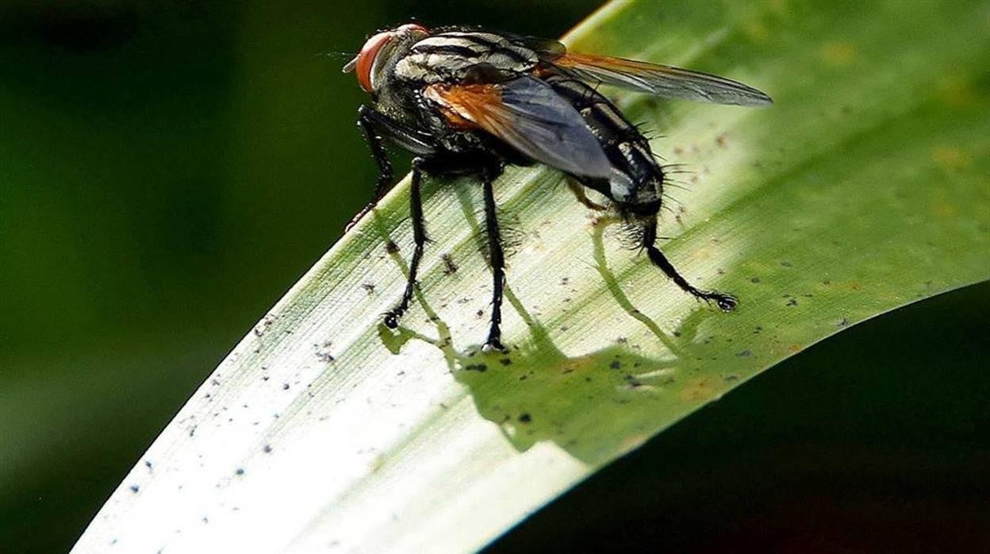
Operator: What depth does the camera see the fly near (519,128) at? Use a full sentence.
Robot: Measured from the camera, the fly near (519,128) is 1.7 in away.
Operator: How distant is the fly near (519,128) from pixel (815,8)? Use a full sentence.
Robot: The Euclidean distance from pixel (815,8) to the fly near (519,128) measures 0.4 in.
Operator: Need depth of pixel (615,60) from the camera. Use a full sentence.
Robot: The camera's distance to pixel (615,60) comes out to 1.8 in.
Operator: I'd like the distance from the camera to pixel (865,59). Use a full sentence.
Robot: By my estimate, pixel (865,59) is 1.7 in from the camera.
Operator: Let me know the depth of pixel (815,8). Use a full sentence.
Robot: The picture puts pixel (815,8) at a depth of 1.7 in.
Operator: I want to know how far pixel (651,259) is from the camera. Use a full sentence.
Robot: Pixel (651,259) lies at roughly 1.7 in from the camera.
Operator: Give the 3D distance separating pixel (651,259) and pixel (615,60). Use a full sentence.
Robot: The Euclidean distance from pixel (651,259) to pixel (615,60) measures 0.3 in.
